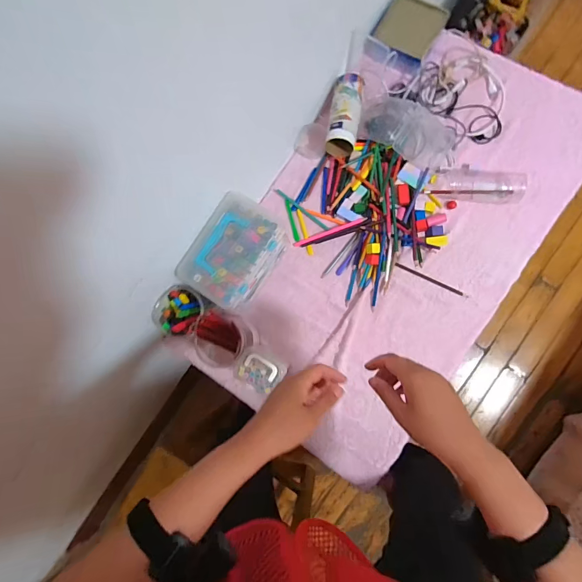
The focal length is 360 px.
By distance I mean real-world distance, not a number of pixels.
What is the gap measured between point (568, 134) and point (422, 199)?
32.1 centimetres

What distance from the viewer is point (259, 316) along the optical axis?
79.5cm

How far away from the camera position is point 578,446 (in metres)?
0.969

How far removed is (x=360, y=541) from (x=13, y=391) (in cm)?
109.2

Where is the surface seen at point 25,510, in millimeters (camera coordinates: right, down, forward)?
(-458, 379, 623)

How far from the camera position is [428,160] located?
774 millimetres

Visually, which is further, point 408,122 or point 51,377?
point 408,122

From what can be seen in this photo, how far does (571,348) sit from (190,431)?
1.287 metres

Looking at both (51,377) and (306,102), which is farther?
(306,102)

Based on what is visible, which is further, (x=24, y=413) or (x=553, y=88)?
(x=553, y=88)

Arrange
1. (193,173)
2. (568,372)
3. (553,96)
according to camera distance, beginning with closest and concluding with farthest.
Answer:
1. (193,173)
2. (553,96)
3. (568,372)

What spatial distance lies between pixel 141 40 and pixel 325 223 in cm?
46.6

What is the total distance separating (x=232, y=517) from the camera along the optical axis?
69.5 centimetres

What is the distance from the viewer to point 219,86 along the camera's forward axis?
2.276 feet

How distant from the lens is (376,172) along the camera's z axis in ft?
2.553

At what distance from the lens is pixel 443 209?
76.9 cm

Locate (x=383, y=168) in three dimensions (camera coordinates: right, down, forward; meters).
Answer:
(0.199, -0.262, 0.774)

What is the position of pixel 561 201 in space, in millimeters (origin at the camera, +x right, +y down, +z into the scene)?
(560, -186, 747)

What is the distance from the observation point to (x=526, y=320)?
119.1 centimetres

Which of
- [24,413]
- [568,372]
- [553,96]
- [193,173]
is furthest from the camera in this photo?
[568,372]

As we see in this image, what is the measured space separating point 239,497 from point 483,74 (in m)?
1.029

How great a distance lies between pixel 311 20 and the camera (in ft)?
2.386

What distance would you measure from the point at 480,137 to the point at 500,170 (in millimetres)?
87
